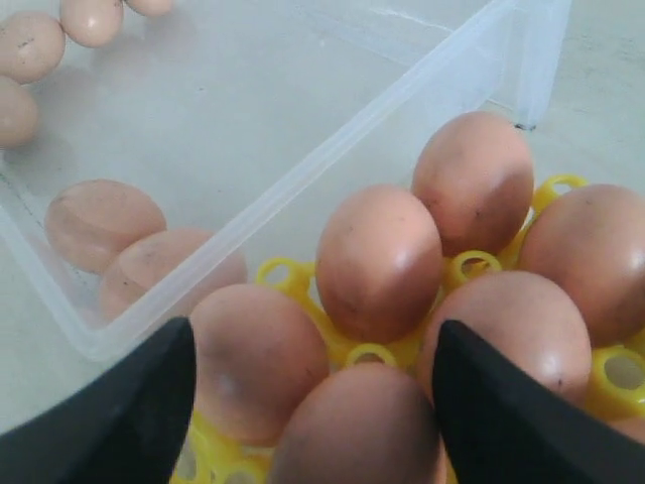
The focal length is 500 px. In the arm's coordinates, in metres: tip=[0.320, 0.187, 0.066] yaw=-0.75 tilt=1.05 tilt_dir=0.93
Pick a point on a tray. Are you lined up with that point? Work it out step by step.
Tray: at (463, 265)
Going straight down, the gripper lands at: (330, 383)
Offset right in the image ≈ 0.043 m
Offset up in the image ≈ 0.042 m
Image right, in the arm's axes = (cos(yaw), sin(yaw)) = (cos(-0.75), sin(-0.75)) = (0.732, -0.682)
Image up, in the arm's axes = (-sin(yaw), cos(yaw)) = (0.682, 0.732)
Move = offset right × image right + offset up × image up = 0.043 × (0.732, -0.682) + 0.042 × (0.682, 0.732) = (0.060, 0.001) m
New position = tip + move = (0.320, 0.187) + (0.060, 0.001) = (0.380, 0.188) m
Length of the move = √(0.060² + 0.001²) = 0.060 m
Lined up (within 0.02 m)? 0.060 ≥ 0.02, so no
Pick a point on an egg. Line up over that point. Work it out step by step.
Egg: at (358, 424)
Going straight down, the gripper lands at: (330, 383)
Offset right in the image ≈ 0.009 m
Offset up in the image ≈ -0.019 m
Image right, in the arm's axes = (cos(yaw), sin(yaw)) = (cos(-0.75), sin(-0.75)) = (0.732, -0.682)
Image up, in the arm's axes = (-sin(yaw), cos(yaw)) = (0.682, 0.732)
Move = offset right × image right + offset up × image up = 0.009 × (0.732, -0.682) + (-0.019) × (0.682, 0.732) = (-0.006, -0.020) m
New position = tip + move = (0.320, 0.187) + (-0.006, -0.020) = (0.314, 0.167) m
Length of the move = √((-0.006)² + (-0.020)²) = 0.021 m
Lined up before the move (within 0.02 m)? 0.021 ≥ 0.02, so no
